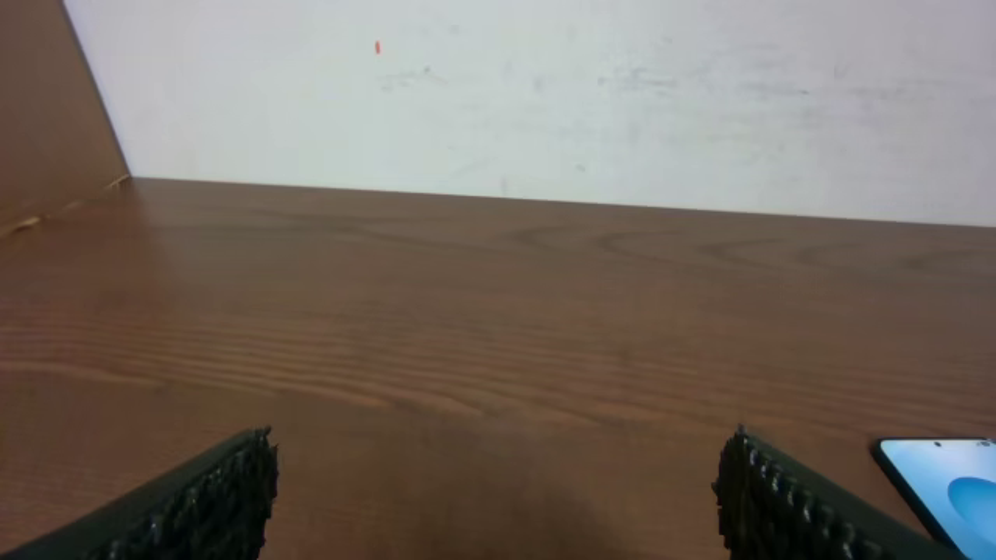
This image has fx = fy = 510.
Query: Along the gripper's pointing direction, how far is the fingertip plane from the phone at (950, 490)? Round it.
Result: 13 cm
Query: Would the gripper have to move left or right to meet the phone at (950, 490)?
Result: right
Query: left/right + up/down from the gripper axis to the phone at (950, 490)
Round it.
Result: right 25 cm; down 15 cm
